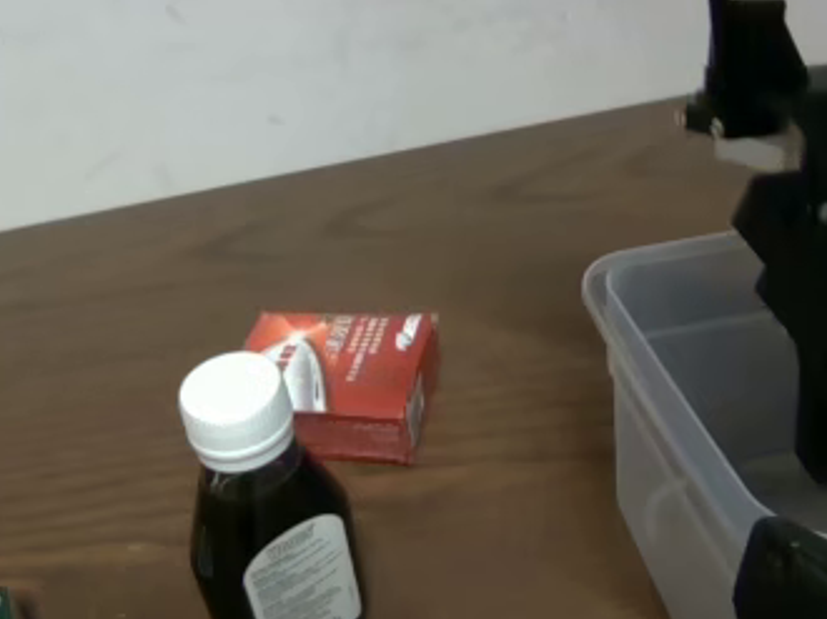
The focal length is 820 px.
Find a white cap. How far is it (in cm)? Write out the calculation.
Location: (234, 392)
Opposite edges: (218, 356), (255, 468)
Size in pixels = √((255 - 218)² + (468 - 356)²) = 118 px
Real size ≈ 3.3 cm
Distance = focal length · real size / size in pixels = 820 · 3.3 / 118 = 22.9 cm
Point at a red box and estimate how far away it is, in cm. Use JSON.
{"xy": [357, 359], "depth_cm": 35.0}
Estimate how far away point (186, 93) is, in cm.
57.0
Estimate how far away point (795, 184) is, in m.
0.196
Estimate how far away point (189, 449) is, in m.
0.369
